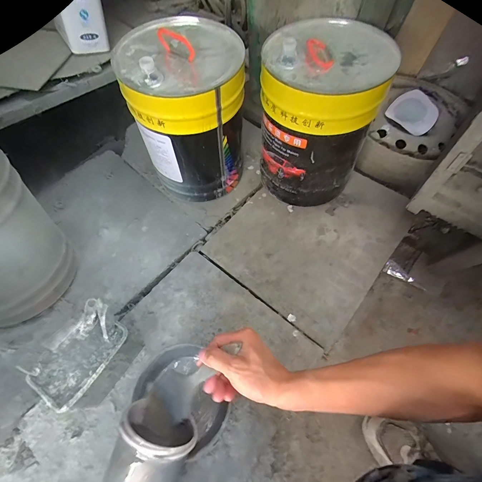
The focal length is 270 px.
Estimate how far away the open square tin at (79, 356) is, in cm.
51.4
